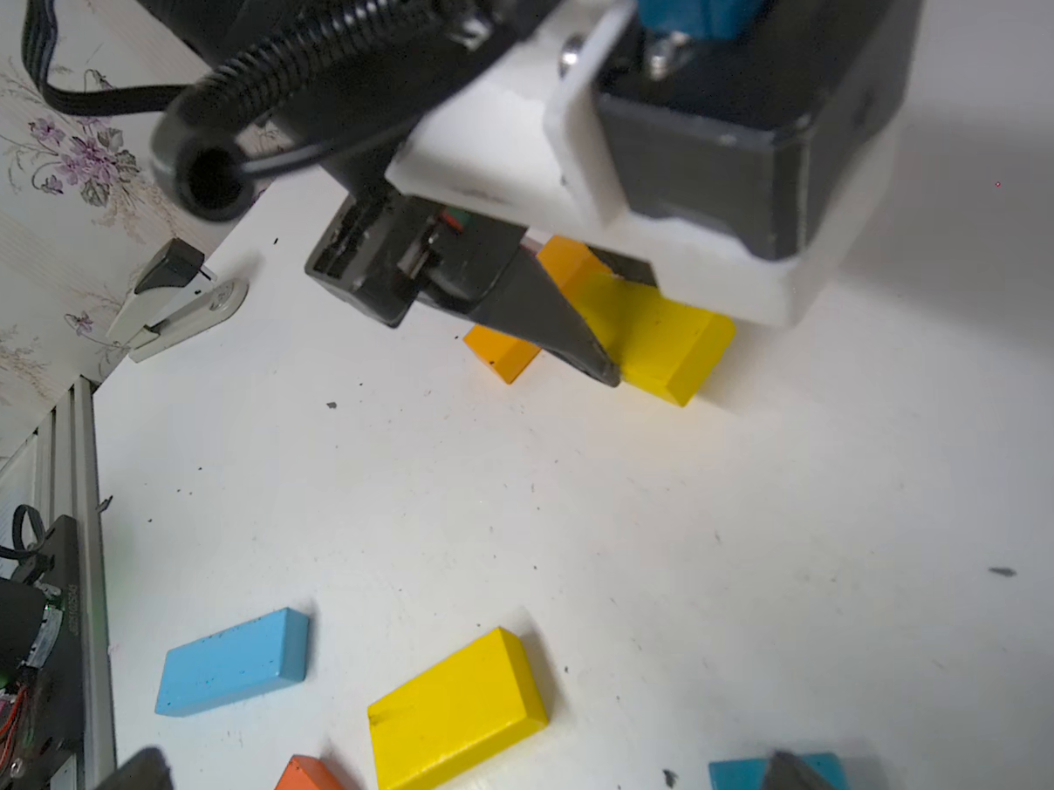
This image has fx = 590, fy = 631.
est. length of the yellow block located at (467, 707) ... 62 millimeters
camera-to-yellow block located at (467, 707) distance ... 194 millimeters
